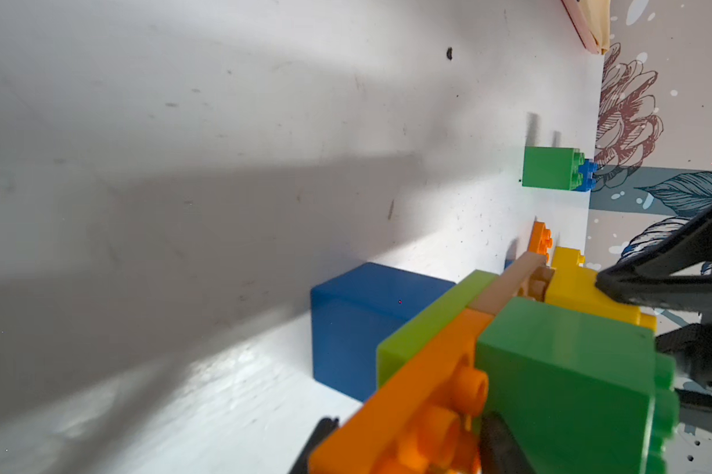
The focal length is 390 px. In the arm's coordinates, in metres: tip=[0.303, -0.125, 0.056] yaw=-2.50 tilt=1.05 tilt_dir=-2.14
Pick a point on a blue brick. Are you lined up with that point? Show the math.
Blue brick: at (362, 321)
Where the gripper would land if lowered vertically: (404, 431)
Gap right in the picture ≈ 0.018 m (measured in the arm's xy plane; from this camera angle, the point appears left of the landing spot)
Gap up in the picture ≈ 0.013 m
Picture right, in the arm's axes = (cos(yaw), sin(yaw)) = (cos(-2.50), sin(-2.50)) = (-0.801, -0.598)
Picture up, in the arm's axes = (-sin(yaw), cos(yaw)) = (0.598, -0.801)
Move = gap right × picture right + gap up × picture up = 0.018 × (-0.801, -0.598) + 0.013 × (0.598, -0.801) = (-0.007, -0.021) m
Target = tip + move = (0.303, -0.125) + (-0.007, -0.021) = (0.296, -0.146) m
Distance to move = √((-0.007)² + (-0.021)²) = 0.022 m
Lined up (within 0.02 m)? 0.022 ≥ 0.02, so no
